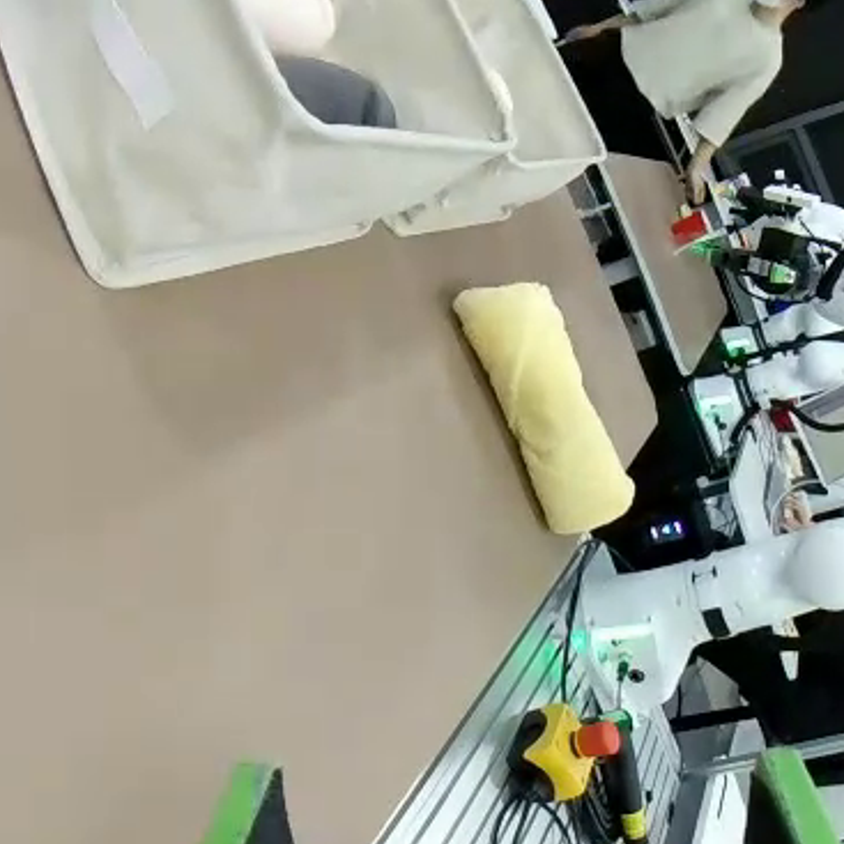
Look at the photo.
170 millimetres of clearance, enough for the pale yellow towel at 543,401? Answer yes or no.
Yes

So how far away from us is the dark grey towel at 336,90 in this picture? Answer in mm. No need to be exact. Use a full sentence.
Relative to the camera, the dark grey towel at 336,90 sits at a depth of 447 millimetres.

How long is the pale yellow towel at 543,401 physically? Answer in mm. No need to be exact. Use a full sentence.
The object referred to as the pale yellow towel at 543,401 is roughly 216 millimetres long.

